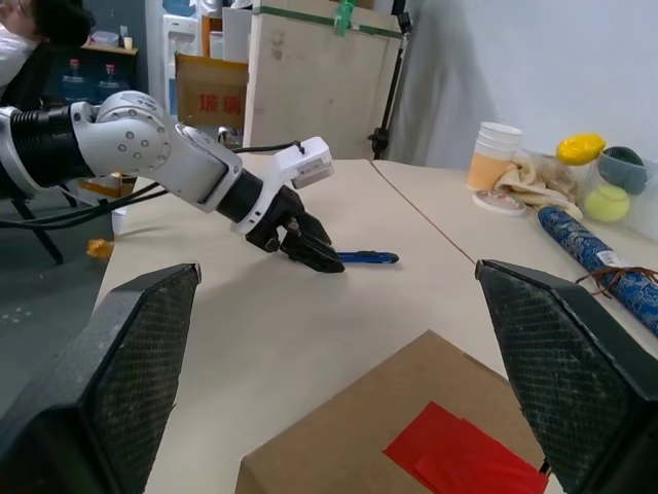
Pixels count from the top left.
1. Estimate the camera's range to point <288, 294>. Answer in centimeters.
about 36.4 centimeters
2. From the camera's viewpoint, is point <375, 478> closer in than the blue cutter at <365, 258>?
yes
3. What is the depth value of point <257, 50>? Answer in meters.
about 1.198 meters
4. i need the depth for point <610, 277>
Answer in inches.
about 17.8 inches
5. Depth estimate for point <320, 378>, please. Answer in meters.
about 0.282 meters
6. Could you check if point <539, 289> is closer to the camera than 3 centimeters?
no
